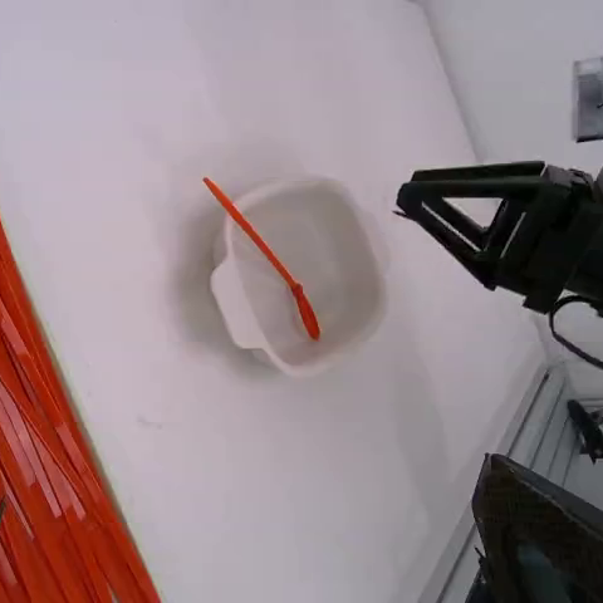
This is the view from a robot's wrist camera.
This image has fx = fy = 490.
The straight-line distance between the gripper tips and the bowl at (235, 313) is 227 millimeters.
